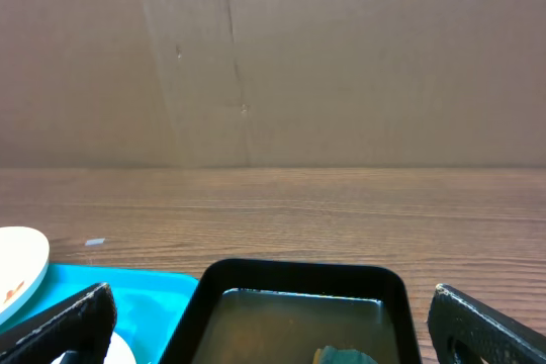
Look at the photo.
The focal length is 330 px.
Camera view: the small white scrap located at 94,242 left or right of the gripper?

Left.

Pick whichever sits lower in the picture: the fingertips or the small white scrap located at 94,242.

The fingertips.

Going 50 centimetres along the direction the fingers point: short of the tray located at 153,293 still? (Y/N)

N.

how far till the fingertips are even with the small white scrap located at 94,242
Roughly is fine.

0.31 metres.

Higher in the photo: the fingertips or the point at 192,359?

The fingertips.

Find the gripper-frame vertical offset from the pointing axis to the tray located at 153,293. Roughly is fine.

Down by 0.19 metres.

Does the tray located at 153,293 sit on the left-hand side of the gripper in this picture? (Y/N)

Y.

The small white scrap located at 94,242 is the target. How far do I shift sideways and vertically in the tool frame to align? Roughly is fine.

Left by 0.25 metres; down by 0.20 metres.

